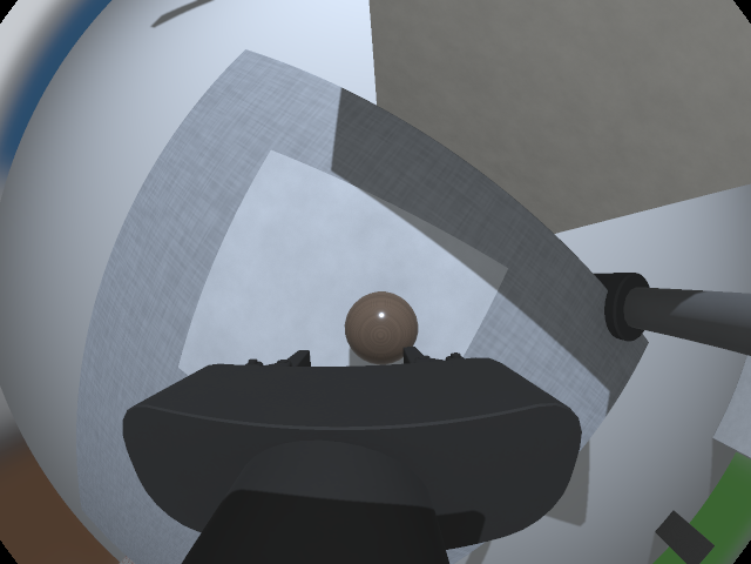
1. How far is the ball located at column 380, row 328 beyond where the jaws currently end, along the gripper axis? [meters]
About 0.070 m.
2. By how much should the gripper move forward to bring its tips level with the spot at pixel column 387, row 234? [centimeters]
About 13.6 cm.
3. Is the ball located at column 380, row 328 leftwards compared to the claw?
No.
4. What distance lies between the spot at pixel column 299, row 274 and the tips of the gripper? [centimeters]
About 16.5 cm.
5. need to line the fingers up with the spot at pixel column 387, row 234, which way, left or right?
Right.
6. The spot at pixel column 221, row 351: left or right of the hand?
Left.
